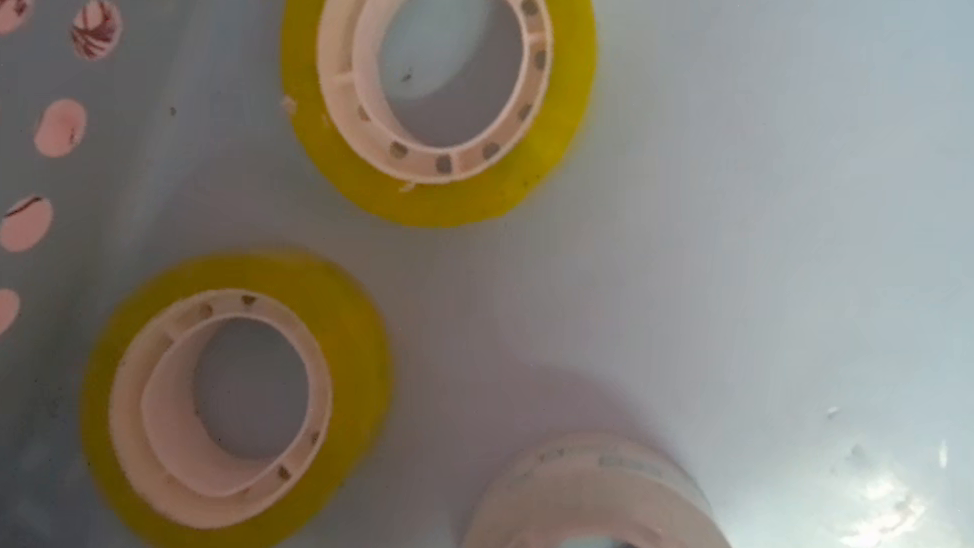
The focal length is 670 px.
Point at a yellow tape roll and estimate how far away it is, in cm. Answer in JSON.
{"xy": [212, 506], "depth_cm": 11.0}
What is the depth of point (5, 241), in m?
0.098
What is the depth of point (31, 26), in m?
0.088
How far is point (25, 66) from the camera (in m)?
0.090
